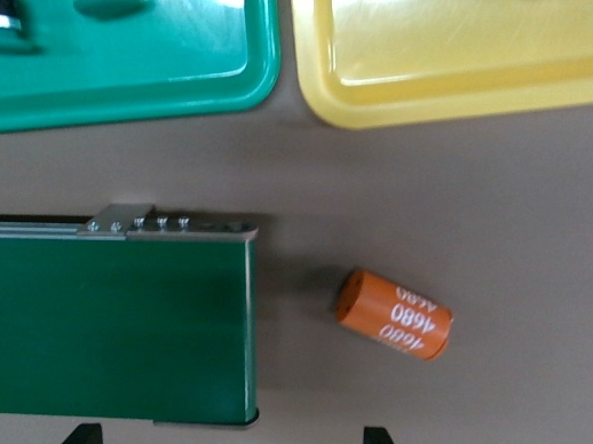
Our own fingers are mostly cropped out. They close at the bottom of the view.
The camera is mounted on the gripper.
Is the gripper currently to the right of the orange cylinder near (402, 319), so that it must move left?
No.
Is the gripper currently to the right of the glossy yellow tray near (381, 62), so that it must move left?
No.
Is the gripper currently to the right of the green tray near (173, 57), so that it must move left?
Yes.
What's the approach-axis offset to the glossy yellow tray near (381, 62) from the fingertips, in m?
0.15m.
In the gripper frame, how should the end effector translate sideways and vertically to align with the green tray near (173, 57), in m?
Left: 0.05m; up: 0.19m.
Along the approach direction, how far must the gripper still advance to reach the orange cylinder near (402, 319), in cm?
16cm.
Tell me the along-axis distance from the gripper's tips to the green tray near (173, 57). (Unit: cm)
15cm.
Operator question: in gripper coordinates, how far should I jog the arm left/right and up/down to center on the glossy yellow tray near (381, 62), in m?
Right: 0.09m; up: 0.18m.
